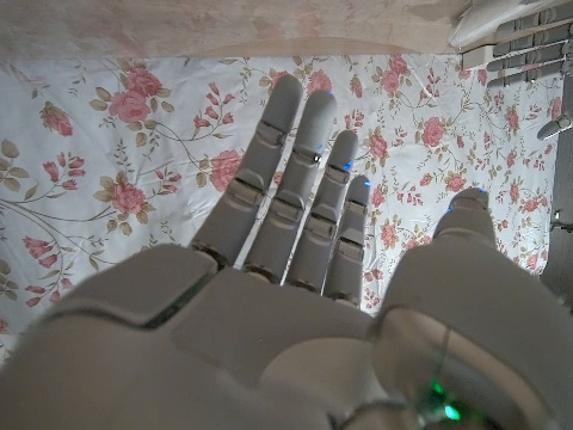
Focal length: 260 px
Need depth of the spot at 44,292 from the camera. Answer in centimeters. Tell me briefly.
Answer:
From where the picture was taken, the spot at 44,292 is about 55.4cm away.
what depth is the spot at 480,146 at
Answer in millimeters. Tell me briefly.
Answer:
The distance between the lens and the spot at 480,146 is 824mm.
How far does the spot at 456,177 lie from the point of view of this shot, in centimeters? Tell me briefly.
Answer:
The distance from the camera to the spot at 456,177 is 81.1cm.
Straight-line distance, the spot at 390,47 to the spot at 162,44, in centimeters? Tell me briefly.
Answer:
The distance of the spot at 390,47 from the spot at 162,44 is about 47.9cm.
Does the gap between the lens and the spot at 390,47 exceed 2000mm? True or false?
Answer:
False
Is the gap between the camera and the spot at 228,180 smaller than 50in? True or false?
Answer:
True
